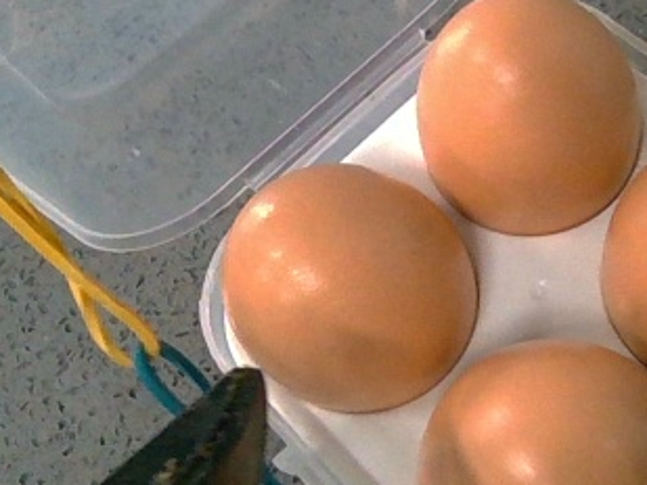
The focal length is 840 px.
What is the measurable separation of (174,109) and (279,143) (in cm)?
5.0

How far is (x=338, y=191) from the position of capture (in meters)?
0.140

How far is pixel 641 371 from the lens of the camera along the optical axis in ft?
0.400

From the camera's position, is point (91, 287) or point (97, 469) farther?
point (97, 469)

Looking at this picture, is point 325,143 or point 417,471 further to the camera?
point 325,143

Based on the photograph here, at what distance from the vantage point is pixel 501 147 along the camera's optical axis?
141mm

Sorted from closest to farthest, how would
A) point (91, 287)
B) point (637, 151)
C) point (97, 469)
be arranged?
point (91, 287) < point (637, 151) < point (97, 469)

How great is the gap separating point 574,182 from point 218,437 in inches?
3.30

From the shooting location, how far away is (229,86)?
0.219m

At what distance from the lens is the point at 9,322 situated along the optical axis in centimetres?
21.8

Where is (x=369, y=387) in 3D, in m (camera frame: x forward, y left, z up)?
(0.134, -0.008, -0.023)

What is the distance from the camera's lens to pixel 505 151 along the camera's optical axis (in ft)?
0.463

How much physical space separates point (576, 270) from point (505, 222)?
1.6 centimetres

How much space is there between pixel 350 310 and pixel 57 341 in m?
0.107

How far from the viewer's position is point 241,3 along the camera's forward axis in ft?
0.765

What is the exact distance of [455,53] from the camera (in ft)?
0.484

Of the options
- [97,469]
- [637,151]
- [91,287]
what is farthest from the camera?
[97,469]

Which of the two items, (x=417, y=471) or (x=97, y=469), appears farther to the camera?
(x=97, y=469)

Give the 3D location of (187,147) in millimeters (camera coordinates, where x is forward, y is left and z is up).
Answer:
(213, 33, 24)

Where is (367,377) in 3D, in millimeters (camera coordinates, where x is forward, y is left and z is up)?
(132, -7, -21)

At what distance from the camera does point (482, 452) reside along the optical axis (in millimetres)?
116

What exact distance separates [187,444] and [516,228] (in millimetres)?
84

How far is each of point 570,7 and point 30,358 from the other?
0.149 meters
